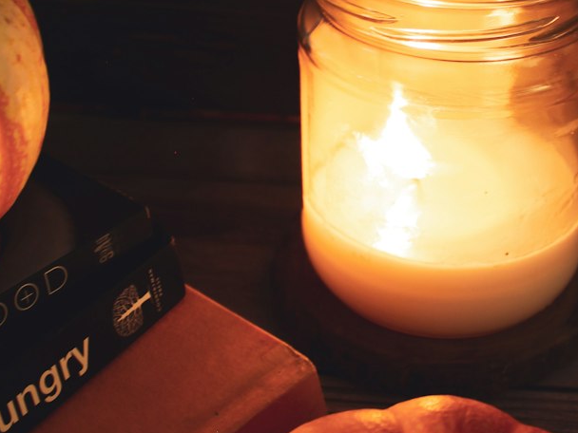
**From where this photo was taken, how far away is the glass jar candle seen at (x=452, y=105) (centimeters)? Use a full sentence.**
The camera sees the glass jar candle seen at (x=452, y=105) at a depth of 36.8 cm.

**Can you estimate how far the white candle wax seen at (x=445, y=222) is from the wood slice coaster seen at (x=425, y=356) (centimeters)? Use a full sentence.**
distance from the wood slice coaster seen at (x=425, y=356) to the white candle wax seen at (x=445, y=222) is roughly 3.7 cm

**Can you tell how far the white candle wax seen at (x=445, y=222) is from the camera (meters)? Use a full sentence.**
In this image, the depth of the white candle wax seen at (x=445, y=222) is roughly 0.371 m.

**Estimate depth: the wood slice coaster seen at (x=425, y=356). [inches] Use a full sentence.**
Along the camera's viewing axis, the wood slice coaster seen at (x=425, y=356) is 15.1 in out.

